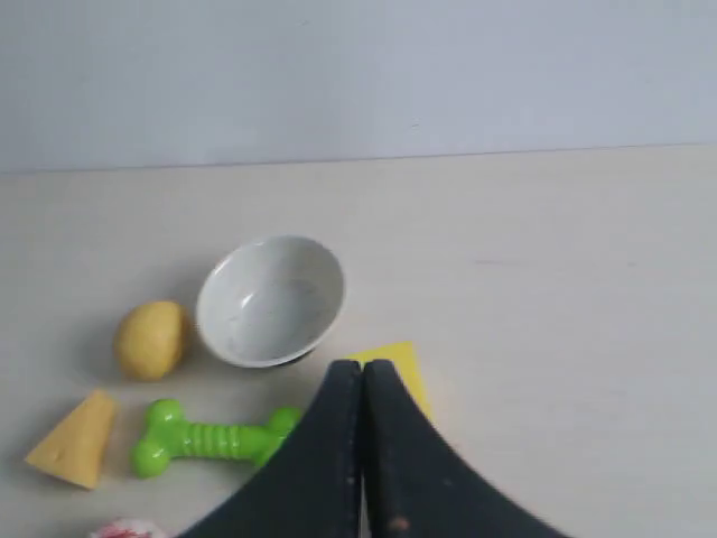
<question>Between the white bowl located at (x=270, y=298) and the surface at (x=381, y=108), what's the distance in centimeters? Use a full sentence.</question>
<answer>The 3D distance between the white bowl located at (x=270, y=298) and the surface at (x=381, y=108) comes to 21.6 cm.</answer>
<question>Is the white bowl located at (x=270, y=298) less than 90 cm away from where the picture was taken? Answer yes or no.</question>
<answer>Yes.</answer>
<question>What's the distance to the surface at (x=568, y=432) from the camera position in centimeters? Use a full sentence.</question>
<answer>Looking through the camera, the surface at (x=568, y=432) is about 41.5 cm away.</answer>
<question>please estimate depth for the surface at (x=545, y=48)
Give it in centimeters. Use a full sentence.</question>
<answer>In camera coordinates, the surface at (x=545, y=48) has a depth of 47.5 cm.</answer>
<question>Between the surface at (x=299, y=504) and the surface at (x=485, y=207), which is further from where the shot was taken? Use a full sentence.</question>
<answer>Out of the surface at (x=485, y=207) and the surface at (x=299, y=504), the one further from the camera is the surface at (x=485, y=207).</answer>
<question>Can you tell how far the surface at (x=620, y=484) is from the camera in centimeters? Tell me briefly.</question>
<answer>The surface at (x=620, y=484) sits 38.9 cm from the camera.</answer>
<question>i need the depth for the surface at (x=34, y=451)
Give it in centimeters. Use a full sentence.</question>
<answer>The camera is separated from the surface at (x=34, y=451) by 43.8 cm.</answer>
<question>How far back from the lens is the surface at (x=381, y=108) in centimeters? Use a full sentence.</question>
<answer>From the look of it, the surface at (x=381, y=108) is 54.9 cm from the camera.</answer>
